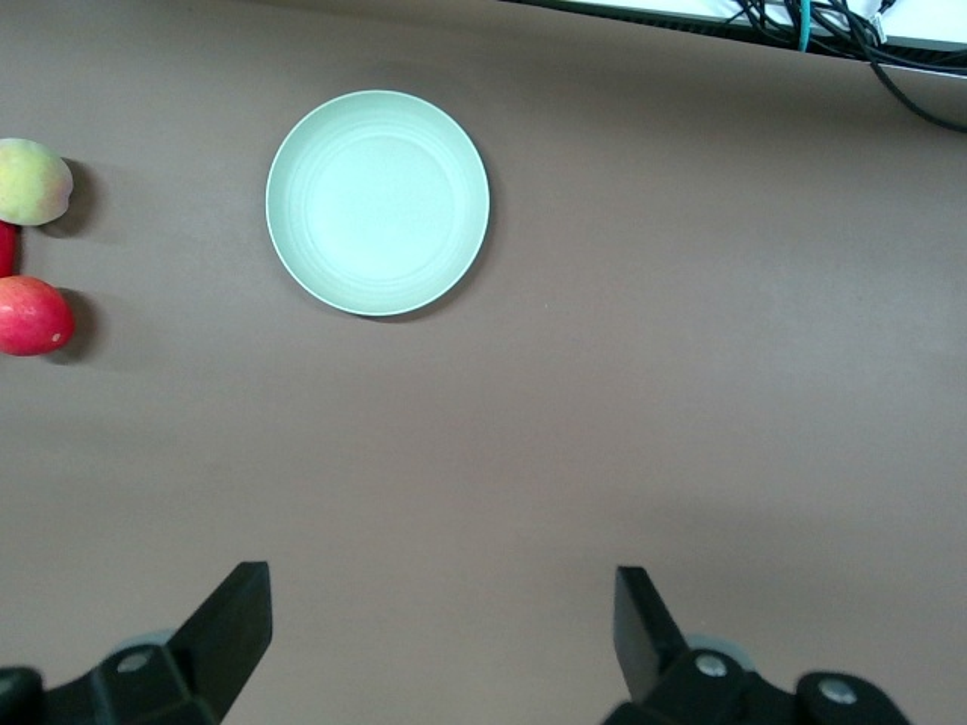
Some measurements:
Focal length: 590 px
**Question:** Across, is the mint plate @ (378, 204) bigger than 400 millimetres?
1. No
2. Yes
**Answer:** 1

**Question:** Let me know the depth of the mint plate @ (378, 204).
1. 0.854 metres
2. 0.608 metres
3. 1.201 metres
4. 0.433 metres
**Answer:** 2

